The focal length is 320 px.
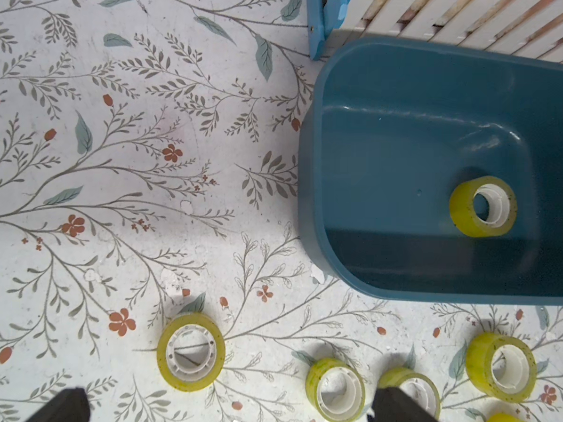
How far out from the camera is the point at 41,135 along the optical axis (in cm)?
21.9

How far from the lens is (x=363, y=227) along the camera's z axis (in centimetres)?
27.5

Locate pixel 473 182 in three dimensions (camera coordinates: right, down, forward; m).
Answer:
(0.160, -0.022, 0.296)

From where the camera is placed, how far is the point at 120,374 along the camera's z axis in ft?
0.685

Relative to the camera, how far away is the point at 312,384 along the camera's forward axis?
9.28 inches

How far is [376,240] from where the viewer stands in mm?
275

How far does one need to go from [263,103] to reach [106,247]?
169 mm

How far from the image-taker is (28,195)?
21.1cm

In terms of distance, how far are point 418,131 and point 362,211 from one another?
91mm

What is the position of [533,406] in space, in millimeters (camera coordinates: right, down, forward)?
(208, 154, 290)

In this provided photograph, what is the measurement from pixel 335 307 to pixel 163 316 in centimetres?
13.5

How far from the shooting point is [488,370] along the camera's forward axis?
26.5 centimetres

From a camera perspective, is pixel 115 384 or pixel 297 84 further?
pixel 297 84

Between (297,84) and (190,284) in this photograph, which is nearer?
(190,284)

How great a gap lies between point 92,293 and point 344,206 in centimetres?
20.7

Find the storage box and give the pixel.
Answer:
(311, 165)

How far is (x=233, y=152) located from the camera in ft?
0.854

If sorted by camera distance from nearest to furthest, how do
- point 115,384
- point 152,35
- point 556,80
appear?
point 115,384 < point 152,35 < point 556,80
